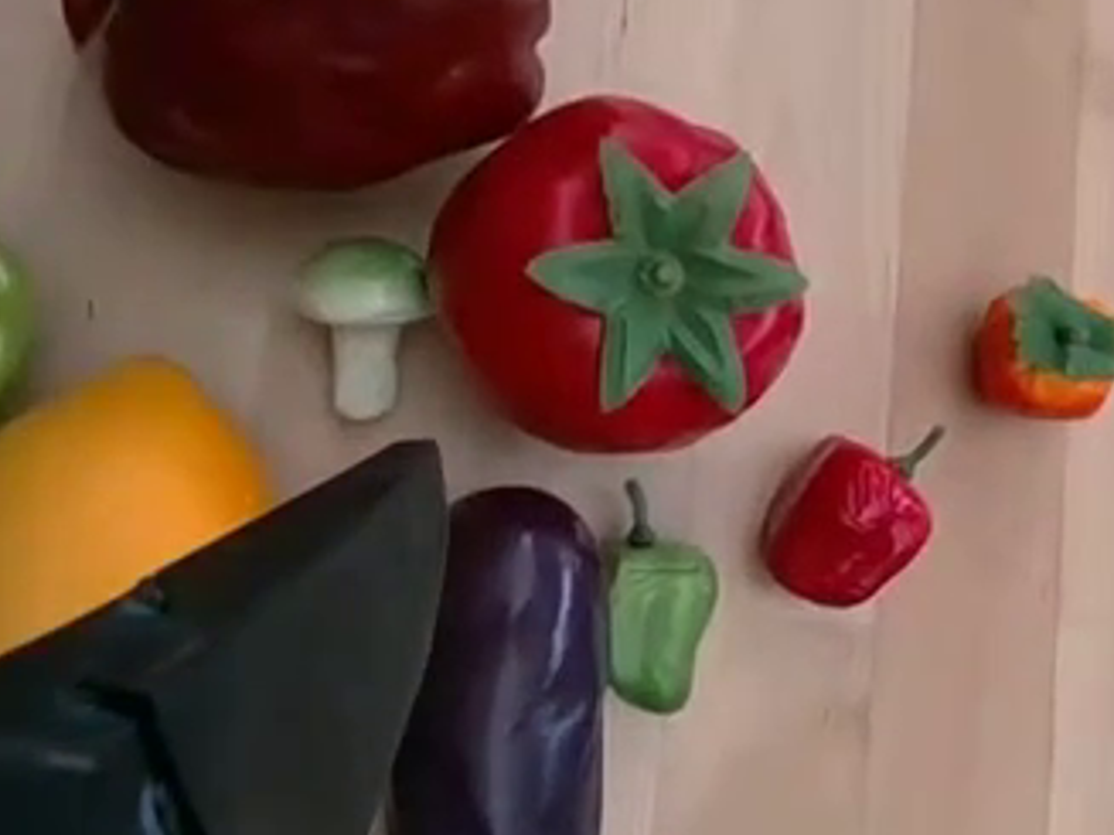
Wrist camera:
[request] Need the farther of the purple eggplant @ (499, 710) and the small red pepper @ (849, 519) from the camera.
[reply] That's the small red pepper.
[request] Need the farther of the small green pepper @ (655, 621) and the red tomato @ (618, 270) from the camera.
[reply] That's the small green pepper.
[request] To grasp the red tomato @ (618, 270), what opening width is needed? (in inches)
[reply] I'd estimate 2.4 in.
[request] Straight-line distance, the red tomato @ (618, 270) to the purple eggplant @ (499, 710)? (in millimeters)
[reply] Around 78 mm, point to point.
